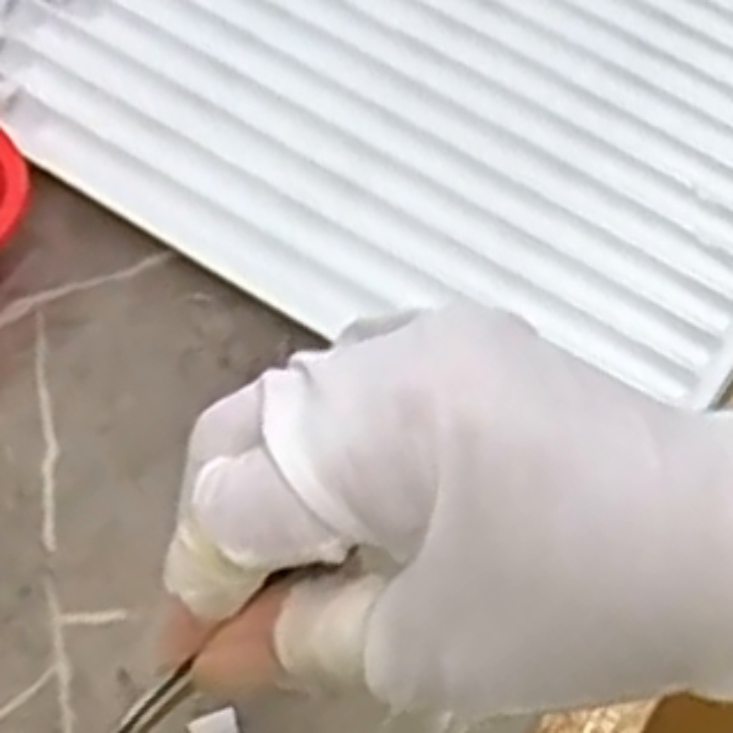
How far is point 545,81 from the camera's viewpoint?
525 mm

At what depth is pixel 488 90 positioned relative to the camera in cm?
52.3

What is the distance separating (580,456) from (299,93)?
30.5 centimetres

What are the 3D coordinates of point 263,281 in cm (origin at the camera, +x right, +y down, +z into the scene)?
(-3.5, -2.9, 47.6)

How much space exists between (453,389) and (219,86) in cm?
30.4

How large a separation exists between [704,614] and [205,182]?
29.7 centimetres

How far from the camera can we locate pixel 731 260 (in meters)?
0.490

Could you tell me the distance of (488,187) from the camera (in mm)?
504

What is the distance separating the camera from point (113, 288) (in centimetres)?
49.9

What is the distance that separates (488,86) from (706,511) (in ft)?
0.997

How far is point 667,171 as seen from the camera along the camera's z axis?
0.507 meters

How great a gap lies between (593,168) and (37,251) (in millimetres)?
202

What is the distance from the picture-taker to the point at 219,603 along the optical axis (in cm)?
27.0

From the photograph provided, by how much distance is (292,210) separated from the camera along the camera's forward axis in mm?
496

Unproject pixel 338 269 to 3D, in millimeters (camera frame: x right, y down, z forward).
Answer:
(-9, -33, 481)

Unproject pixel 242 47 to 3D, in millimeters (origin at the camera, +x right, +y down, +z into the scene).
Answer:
(-47, -121, 532)

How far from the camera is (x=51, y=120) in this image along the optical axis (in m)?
0.508
